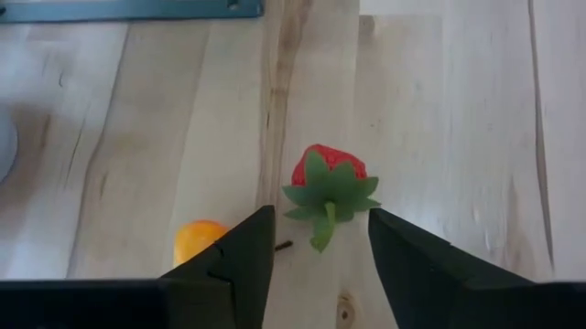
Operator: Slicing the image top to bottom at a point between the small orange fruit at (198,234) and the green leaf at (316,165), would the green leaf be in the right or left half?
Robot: right
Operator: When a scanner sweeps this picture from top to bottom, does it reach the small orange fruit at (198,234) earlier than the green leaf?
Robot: no
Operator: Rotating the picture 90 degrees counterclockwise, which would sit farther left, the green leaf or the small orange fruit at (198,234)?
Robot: the green leaf
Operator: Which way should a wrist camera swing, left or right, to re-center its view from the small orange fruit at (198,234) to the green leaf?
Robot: right
